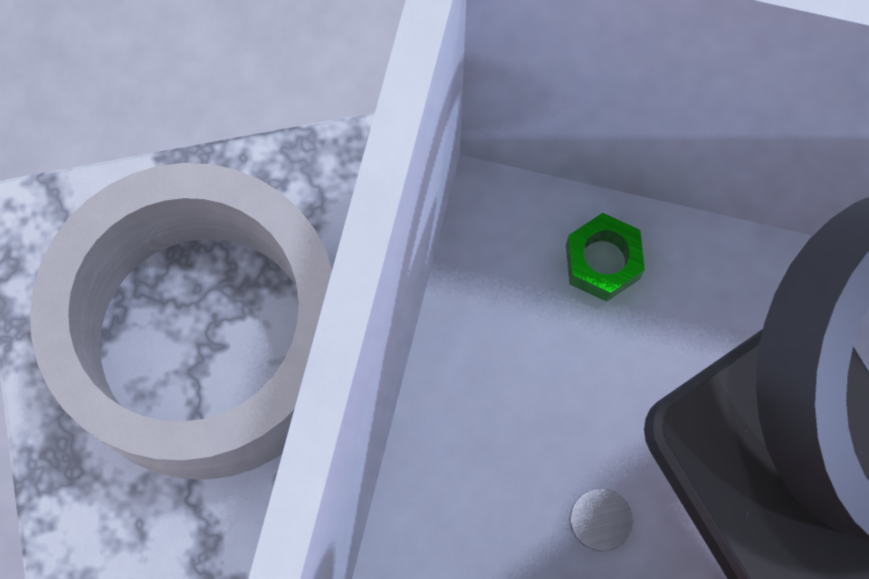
### camera to the spot at pixel 525,64 distance pls
Reply in plain English.
Maybe 461 millimeters.

### Distance of the coin located at 601,519 from the lens? Reply in plain English.
Maybe 517 millimeters.

### How far does the nut located at 611,234 lie from the point of view of this shot? Reply in plain English.
Somewhere near 535 millimeters.

